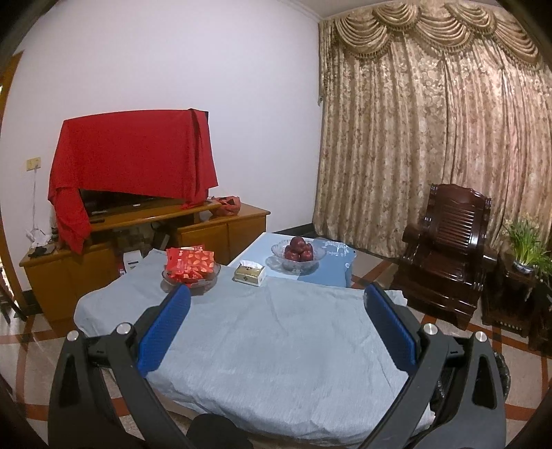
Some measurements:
Question: narrower than 60 mm, the tissue box? (yes/no)
Answer: no

Question: For this image, determine the depth of the cloth.
Answer: 563 mm

Question: Which is closer: the red cover, the tissue box?
Answer: the tissue box

